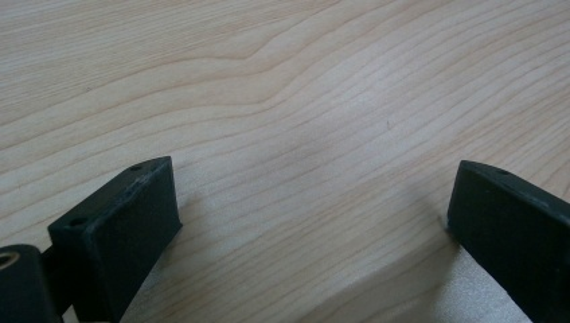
the surface at x=330, y=176 camera distance: 0.105 m
distance from camera to the surface at x=93, y=203: 0.062 m
the surface at x=226, y=61 camera distance: 0.128 m
distance camera to the surface at x=121, y=179: 0.073 m
Euclidean distance the surface at x=395, y=216 to the surface at x=67, y=129: 0.127 m
